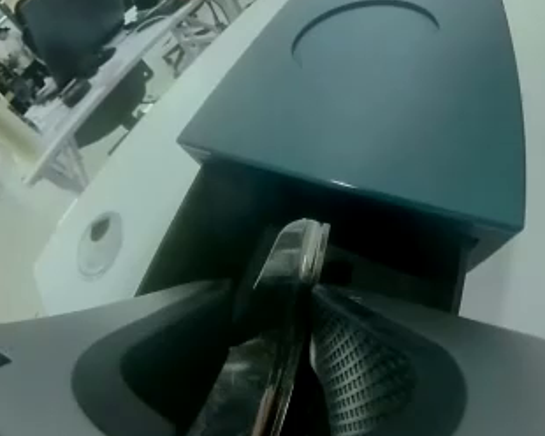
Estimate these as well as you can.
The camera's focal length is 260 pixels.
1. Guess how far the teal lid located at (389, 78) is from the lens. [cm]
That's 10.1 cm.
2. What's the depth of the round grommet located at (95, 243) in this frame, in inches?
Its depth is about 9.7 in.
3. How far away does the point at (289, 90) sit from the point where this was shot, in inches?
I'd say 4.7 in.
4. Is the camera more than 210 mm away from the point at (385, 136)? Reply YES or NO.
NO
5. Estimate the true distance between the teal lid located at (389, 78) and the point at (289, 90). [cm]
Around 4.8 cm.
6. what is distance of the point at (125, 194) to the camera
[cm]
26.2 cm from the camera.
